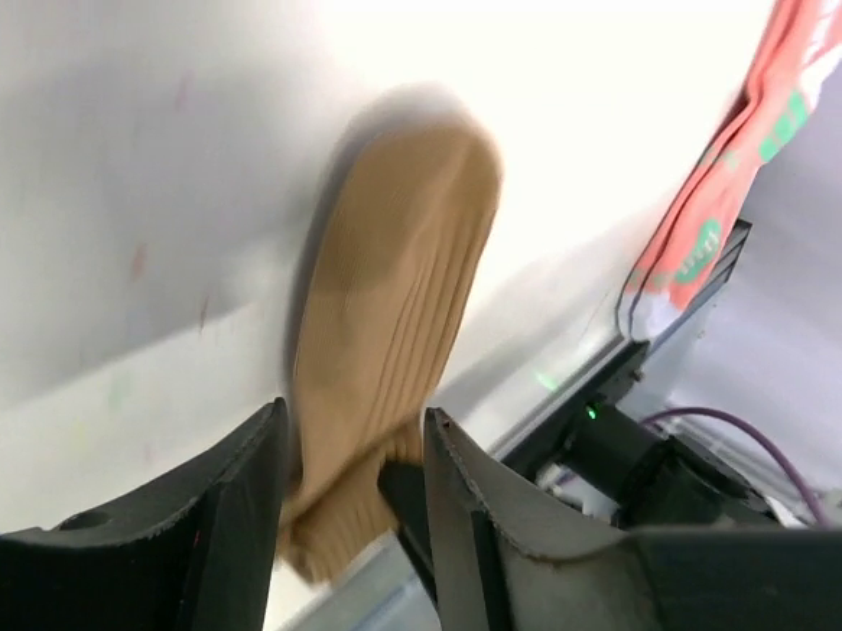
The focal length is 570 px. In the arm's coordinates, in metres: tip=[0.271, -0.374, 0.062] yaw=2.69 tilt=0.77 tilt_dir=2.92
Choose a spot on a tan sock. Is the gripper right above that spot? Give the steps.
Tan sock: at (410, 223)
Where the gripper would land: (246, 325)
Gap right in the image: about 0.049 m
Gap up in the image: about 0.028 m
Image right, in the arm's axes = (cos(yaw), sin(yaw)) = (cos(2.69), sin(2.69)) = (-0.900, 0.436)
Image up, in the arm's axes = (-sin(yaw), cos(yaw)) = (-0.436, -0.900)
Move = gap right * image right + gap up * image up = 0.049 * (-0.900, 0.436) + 0.028 * (-0.436, -0.900) = (-0.056, -0.004) m
Target = tip + move = (0.271, -0.374) + (-0.056, -0.004) = (0.215, -0.378) m
Distance to move = sqrt((-0.056)^2 + (-0.004)^2) = 0.056 m
Lined up (within 0.02 m)? 0.056 >= 0.02, so no
